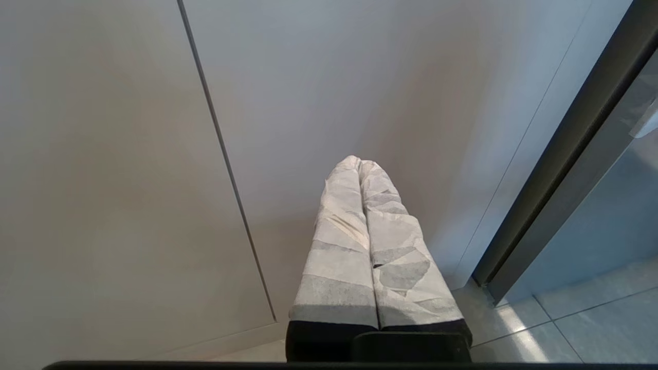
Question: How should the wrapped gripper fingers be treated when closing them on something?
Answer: Close them gently so the wrinkled wrapping doesn't tear or peel off.

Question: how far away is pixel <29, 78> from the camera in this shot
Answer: approx. 11.7 inches

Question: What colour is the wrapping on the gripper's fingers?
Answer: Off-white

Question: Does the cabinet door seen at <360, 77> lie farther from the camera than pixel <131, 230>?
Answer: no

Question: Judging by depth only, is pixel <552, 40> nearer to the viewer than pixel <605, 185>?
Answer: yes

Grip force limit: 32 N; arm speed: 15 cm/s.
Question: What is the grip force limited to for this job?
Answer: The grip force is limited to 32 N.

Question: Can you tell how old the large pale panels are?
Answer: No, the photo doesn't show how old the panels are.

